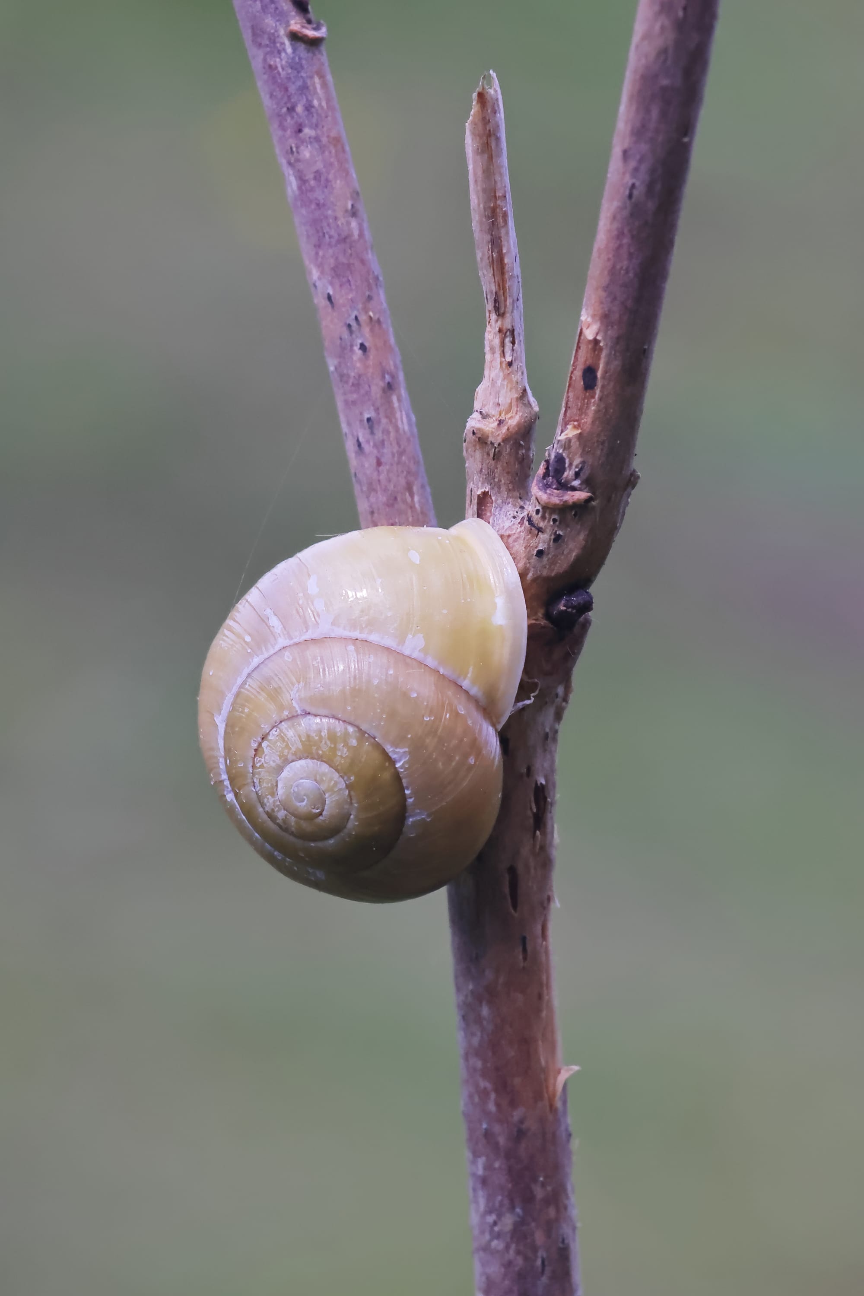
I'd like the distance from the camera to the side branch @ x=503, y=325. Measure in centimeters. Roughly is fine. Roughly 8 cm.
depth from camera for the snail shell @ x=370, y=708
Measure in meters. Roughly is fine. Around 0.07 m.
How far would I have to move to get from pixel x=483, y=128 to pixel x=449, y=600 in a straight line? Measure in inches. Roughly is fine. About 1 in apart.
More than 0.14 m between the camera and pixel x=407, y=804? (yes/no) no
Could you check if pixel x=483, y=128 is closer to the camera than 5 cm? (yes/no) no
